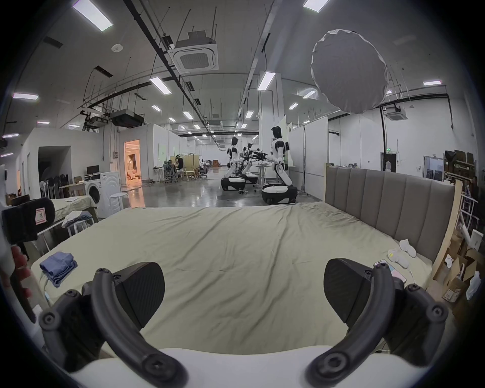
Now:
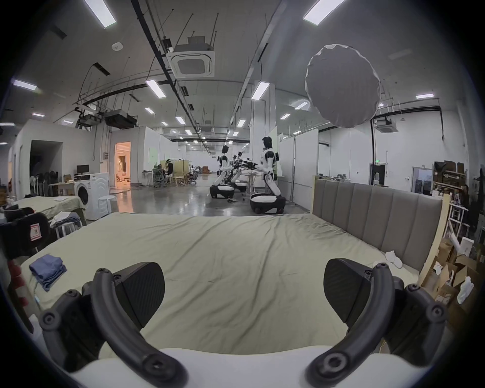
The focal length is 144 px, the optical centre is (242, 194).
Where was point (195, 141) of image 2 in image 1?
[204, 135]
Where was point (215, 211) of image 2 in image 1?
[227, 203]
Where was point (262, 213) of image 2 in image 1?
[274, 203]
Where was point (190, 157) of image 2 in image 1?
[200, 152]
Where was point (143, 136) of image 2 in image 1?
[151, 133]
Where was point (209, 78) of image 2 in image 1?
[213, 72]
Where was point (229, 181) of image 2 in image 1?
[240, 173]
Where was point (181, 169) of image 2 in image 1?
[192, 163]
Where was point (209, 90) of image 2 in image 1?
[214, 83]
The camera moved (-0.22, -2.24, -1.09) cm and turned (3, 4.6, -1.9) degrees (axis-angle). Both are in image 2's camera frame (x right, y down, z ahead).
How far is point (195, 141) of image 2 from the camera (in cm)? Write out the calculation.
Same point in image 1: (204, 135)
Lens distortion: small
Corrected for the turn = (204, 135) rotated by (-3, -4.6, 1.9) degrees = (194, 141)
Parallax in x = 194 − 195 = -1 px, too small to triangulate
Depth by eye ≈ 807.1 cm
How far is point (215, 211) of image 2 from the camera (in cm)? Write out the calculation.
Same point in image 1: (227, 203)
Lens distortion: small
Corrected for the turn = (227, 203) rotated by (-3, -4.6, 1.9) degrees = (215, 210)
Parallax in y = 210 − 211 = -1 px, too small to triangulate
Depth by eye ≈ 300.3 cm
